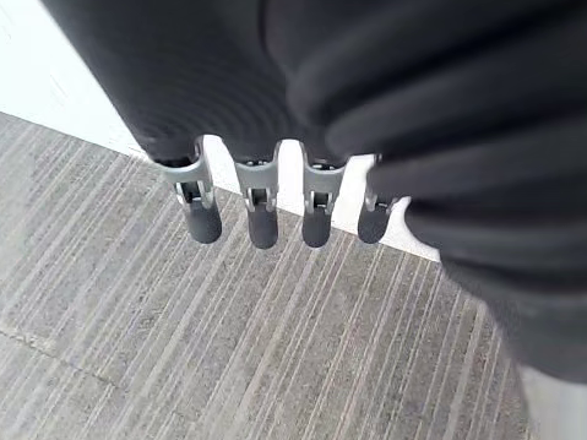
(1) Would the spot at <255, 128> be farther from the viewpoint than the striped floor at <117, 352>?
A. No
B. Yes
Solution: A.
(2) Would the spot at <572, 197> be farther from the viewpoint than the spot at <233, 227>?
A. No
B. Yes
Solution: A.
(3) Would the spot at <321, 221> be farther from the viewpoint than the spot at <429, 320>?
A. Yes
B. No
Solution: B.
(4) Would the spot at <318, 237> be farther from the viewpoint than the spot at <337, 48>?
A. Yes
B. No
Solution: A.
